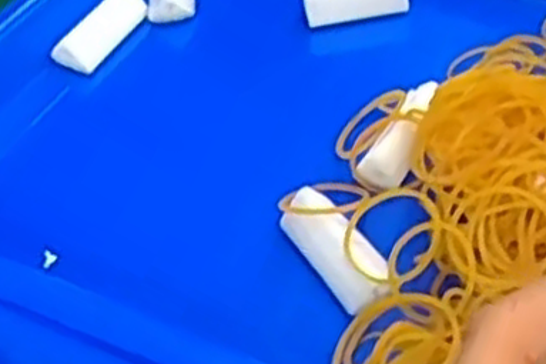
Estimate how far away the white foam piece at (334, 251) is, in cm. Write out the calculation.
Endpoints: (293, 192), (376, 298)
Physical size ≈ 4.5 cm
Size in pixels = √((376 - 293)² + (298 - 192)²) = 135 px
Focal length ≈ 940 px
Depth = focal length × physical size / size in pixels = 940 × 4.5 / 135 = 31.3 cm
